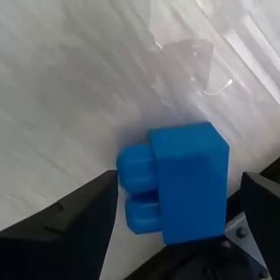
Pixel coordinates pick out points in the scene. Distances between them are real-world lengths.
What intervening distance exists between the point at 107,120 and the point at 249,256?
13.9cm

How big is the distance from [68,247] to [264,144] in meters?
0.15

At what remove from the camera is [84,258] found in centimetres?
7.1

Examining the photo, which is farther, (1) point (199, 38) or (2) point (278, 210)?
(1) point (199, 38)

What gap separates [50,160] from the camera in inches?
6.20

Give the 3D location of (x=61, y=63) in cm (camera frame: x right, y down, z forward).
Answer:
(-4.0, -3.9, 13.2)

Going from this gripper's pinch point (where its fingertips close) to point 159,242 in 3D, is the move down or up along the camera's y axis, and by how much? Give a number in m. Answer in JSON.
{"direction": "down", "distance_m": 0.062}

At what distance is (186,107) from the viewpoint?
14.9cm

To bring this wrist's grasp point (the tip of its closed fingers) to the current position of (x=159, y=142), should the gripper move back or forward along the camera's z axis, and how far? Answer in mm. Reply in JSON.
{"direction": "forward", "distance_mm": 30}

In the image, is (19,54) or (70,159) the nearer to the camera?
(19,54)

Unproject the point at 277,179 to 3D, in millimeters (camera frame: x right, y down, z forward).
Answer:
(95, 27, 167)

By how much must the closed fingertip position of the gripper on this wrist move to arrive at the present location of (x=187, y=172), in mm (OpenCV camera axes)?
(7, -1, 21)

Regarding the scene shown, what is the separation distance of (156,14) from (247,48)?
53 millimetres

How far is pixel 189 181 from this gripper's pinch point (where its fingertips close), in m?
0.03

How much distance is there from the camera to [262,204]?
8.8 cm

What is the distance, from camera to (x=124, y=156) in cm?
13.7

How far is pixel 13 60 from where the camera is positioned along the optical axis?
0.428 feet

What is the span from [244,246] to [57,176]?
0.450 feet

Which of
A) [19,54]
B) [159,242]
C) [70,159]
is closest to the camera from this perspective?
[19,54]

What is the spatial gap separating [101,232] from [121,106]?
0.08 m

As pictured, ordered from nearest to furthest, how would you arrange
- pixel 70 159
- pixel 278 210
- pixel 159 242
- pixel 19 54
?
pixel 278 210, pixel 19 54, pixel 70 159, pixel 159 242

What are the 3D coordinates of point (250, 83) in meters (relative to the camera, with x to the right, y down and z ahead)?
(0.066, -0.034, 0.145)

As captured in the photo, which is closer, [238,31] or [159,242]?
[238,31]

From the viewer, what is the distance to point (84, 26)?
125 millimetres

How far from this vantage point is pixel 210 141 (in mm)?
131

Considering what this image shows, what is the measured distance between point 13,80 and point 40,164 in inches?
2.04

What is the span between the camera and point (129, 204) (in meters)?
0.14
